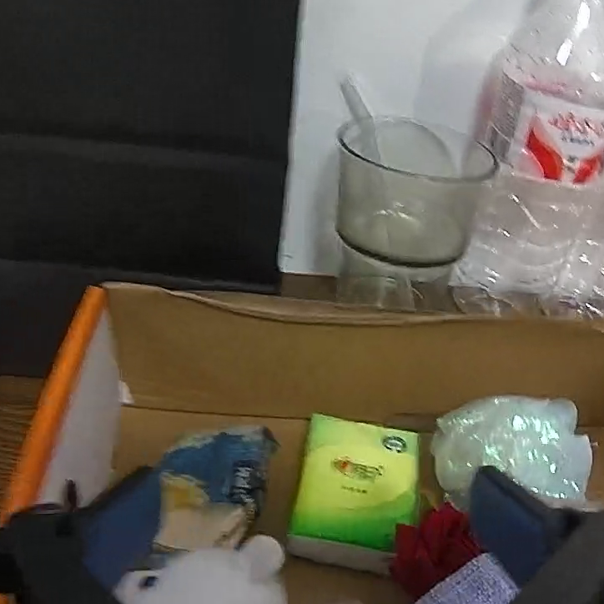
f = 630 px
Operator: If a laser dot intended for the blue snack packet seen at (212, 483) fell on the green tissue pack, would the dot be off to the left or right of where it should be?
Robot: right
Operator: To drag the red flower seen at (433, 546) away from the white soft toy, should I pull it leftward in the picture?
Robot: no
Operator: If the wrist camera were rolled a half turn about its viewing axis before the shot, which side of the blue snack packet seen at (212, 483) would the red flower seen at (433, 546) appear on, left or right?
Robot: left
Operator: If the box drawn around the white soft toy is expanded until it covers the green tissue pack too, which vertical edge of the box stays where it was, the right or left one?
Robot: left
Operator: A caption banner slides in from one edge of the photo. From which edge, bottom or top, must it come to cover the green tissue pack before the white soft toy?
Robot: top
